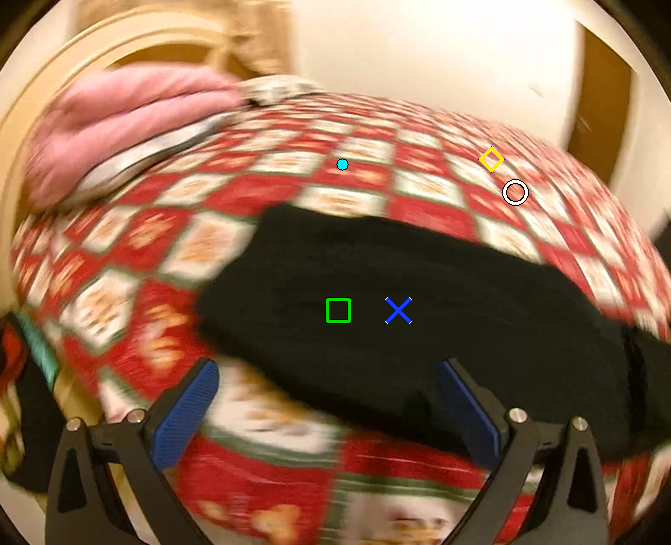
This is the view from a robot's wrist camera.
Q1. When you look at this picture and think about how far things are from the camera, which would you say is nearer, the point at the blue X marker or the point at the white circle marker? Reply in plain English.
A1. Looking at the point at the blue X marker and the point at the white circle marker, what sits nearer the lens is the point at the blue X marker.

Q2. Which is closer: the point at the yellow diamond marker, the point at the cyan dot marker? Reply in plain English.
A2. Between the point at the yellow diamond marker and the point at the cyan dot marker, the one that comes first in depth is the point at the cyan dot marker.

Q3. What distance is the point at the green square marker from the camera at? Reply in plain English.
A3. The depth of the point at the green square marker is 0.156 m.

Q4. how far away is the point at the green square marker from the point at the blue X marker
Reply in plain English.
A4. The direct distance between the point at the blue X marker and the point at the green square marker works out to 0.037 m.

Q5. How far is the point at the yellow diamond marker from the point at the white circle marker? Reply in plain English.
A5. In the real scene, the point at the yellow diamond marker and the point at the white circle marker are separated by 0.177 m, point to point.

